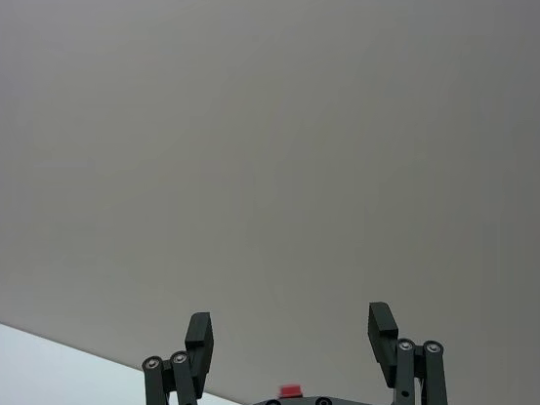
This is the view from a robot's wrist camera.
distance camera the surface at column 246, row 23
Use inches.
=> around 12.7 in
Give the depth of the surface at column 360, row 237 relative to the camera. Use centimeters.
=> around 30.9 cm
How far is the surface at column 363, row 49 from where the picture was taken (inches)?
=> around 11.2 in
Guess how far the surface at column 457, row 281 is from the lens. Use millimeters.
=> around 282 mm
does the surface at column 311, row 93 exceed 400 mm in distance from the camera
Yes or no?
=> no
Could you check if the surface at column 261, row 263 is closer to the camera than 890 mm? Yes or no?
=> yes
